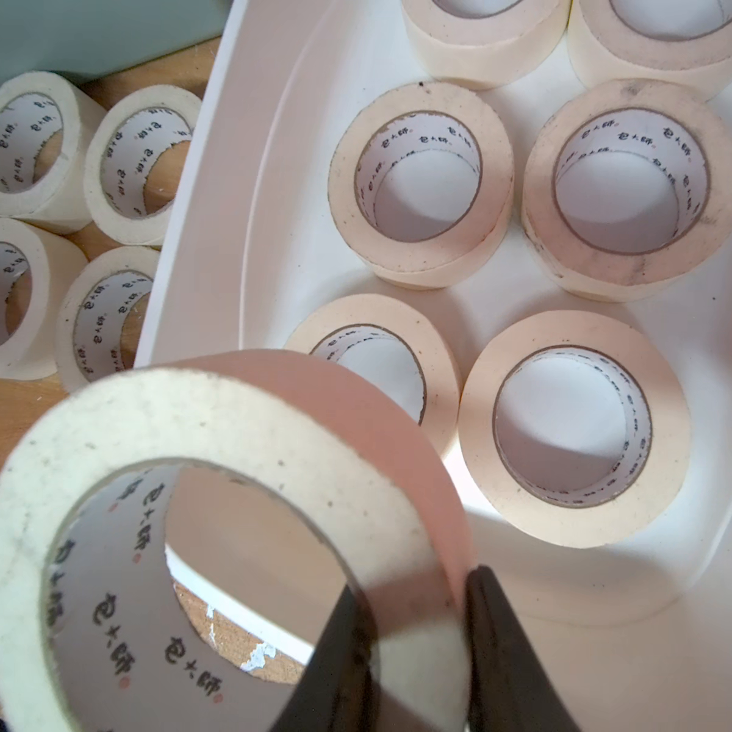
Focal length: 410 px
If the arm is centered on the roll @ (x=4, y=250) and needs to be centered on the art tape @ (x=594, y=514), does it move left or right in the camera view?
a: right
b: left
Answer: a
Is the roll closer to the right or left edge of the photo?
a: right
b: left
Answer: b
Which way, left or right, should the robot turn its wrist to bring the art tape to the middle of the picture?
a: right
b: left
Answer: a
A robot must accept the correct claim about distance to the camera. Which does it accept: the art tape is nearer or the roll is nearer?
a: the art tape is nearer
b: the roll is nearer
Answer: a
